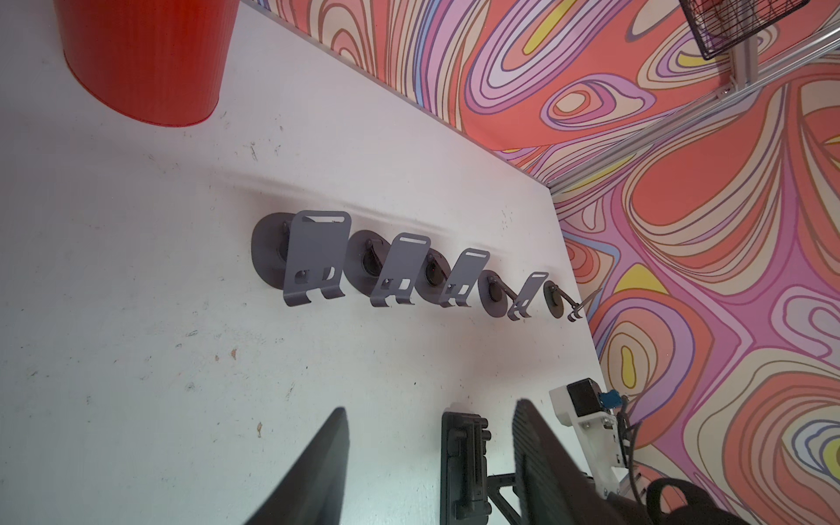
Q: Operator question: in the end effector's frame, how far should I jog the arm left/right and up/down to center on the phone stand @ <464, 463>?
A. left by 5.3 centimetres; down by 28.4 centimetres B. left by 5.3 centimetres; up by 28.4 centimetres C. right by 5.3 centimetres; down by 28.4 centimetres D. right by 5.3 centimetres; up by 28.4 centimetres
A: C
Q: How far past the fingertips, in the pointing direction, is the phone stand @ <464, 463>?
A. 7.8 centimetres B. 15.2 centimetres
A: B
